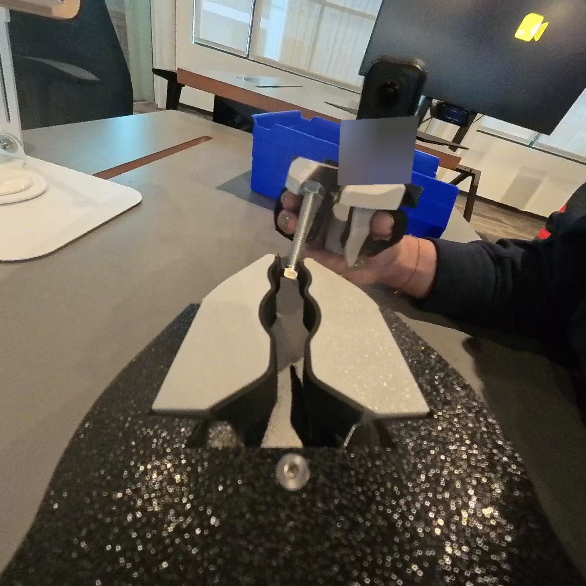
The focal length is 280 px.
- pixel (523, 316) depth (centimetres): 30
- pixel (512, 133) distance to camera (centimetres): 328
- d_depth(pixel (100, 2), pixel (128, 239)) (centimetres): 63
- further back: pixel (102, 140) or pixel (168, 123): pixel (168, 123)
- distance camera to pixel (228, 394) (centimetres): 7
- distance from pixel (168, 123) to pixel (228, 394) (centimetres): 72
